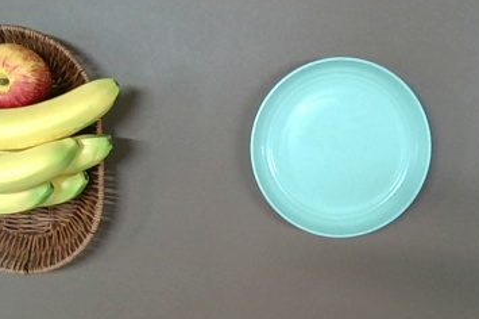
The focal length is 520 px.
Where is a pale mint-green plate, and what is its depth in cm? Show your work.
Pixel: (342, 133)
Edge pixels: (251, 147), (431, 147)
Size in pixels = 431 − 251 = 180 px
Physical size ≈ 19.9 cm
Distance from the camera = focal length × physical size / size in pixels = 520 × 19.9 / 180 = 57.5 cm
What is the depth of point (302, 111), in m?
0.590
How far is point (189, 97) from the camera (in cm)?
60.0
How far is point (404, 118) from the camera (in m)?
0.584
